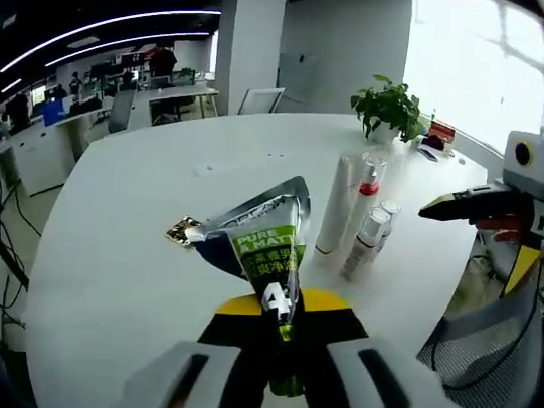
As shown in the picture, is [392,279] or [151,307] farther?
[392,279]

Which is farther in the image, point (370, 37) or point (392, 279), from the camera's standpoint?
point (370, 37)

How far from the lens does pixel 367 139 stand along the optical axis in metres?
0.96

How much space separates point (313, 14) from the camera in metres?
2.35

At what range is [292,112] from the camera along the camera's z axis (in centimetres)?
348.1

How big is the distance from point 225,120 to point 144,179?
656 millimetres

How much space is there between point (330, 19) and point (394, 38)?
3.712ft

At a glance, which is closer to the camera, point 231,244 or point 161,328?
point 231,244

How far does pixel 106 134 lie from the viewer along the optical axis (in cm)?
149.7

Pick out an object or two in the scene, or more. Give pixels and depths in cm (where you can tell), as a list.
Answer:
- white table (126, 275): 26.1 cm
- mesh chair (478, 344)
- small bottle (368, 238): 24.4 cm
- green tube (270, 246): 10.9 cm
- potted plant (388, 108): 78.0 cm
- red band (368, 188)

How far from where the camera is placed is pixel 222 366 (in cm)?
4.7

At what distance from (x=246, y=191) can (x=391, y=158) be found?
2.137 feet

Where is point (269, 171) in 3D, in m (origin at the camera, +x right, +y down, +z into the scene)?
(-0.006, -0.088, 0.566)

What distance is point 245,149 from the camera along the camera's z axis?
0.69 meters

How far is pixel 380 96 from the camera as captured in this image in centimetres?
79.5

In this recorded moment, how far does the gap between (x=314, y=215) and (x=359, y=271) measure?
0.17 m

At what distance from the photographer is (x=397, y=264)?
32.2 centimetres

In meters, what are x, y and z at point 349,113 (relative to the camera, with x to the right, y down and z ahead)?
(1.069, -1.254, 2.604)
